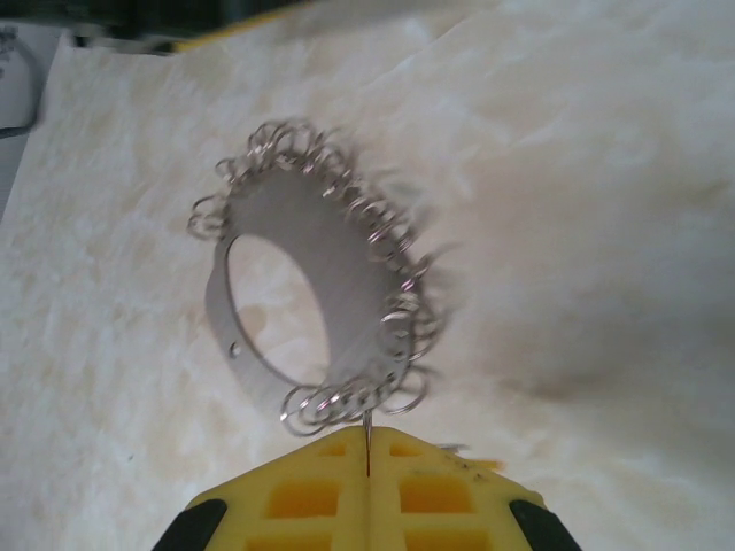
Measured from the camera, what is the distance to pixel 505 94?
0.193 metres

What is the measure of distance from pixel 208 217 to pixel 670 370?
26.7 centimetres

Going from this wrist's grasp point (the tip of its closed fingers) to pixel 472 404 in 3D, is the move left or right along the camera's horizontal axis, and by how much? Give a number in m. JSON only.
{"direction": "right", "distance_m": 0.039}

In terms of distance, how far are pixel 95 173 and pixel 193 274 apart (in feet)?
0.718

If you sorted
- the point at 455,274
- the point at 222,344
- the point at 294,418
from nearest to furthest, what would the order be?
1. the point at 455,274
2. the point at 294,418
3. the point at 222,344

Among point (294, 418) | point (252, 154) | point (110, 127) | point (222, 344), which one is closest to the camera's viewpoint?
point (294, 418)

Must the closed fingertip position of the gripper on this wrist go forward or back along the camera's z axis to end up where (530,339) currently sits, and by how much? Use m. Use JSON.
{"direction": "forward", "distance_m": 0.072}

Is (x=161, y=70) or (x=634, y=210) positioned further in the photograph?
(x=161, y=70)

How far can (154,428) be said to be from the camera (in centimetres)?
28.4

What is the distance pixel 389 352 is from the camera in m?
0.198

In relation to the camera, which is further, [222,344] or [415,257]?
[222,344]

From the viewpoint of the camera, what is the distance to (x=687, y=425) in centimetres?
13.3

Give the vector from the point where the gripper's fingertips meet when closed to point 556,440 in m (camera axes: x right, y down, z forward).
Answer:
(0.063, 0.019, 0.059)

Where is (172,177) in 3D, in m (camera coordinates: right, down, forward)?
(-0.148, -0.078, 0.341)

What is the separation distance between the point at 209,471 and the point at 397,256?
0.521ft

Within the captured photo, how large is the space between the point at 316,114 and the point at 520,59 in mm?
118

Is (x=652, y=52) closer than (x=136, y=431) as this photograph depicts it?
Yes

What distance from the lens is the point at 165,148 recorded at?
358 millimetres

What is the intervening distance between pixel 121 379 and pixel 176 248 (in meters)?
0.102

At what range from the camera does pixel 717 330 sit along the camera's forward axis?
5.28 inches

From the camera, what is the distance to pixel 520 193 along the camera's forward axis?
17.9 centimetres

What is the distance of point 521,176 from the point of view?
18.1 cm

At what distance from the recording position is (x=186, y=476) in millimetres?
256

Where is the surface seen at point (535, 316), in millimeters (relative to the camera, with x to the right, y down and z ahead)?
(62, 13, 166)

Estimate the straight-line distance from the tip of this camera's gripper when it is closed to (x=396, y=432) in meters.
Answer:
0.010

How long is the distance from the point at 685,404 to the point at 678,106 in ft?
0.327

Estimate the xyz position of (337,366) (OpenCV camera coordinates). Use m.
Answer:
(-0.014, 0.041, 0.213)
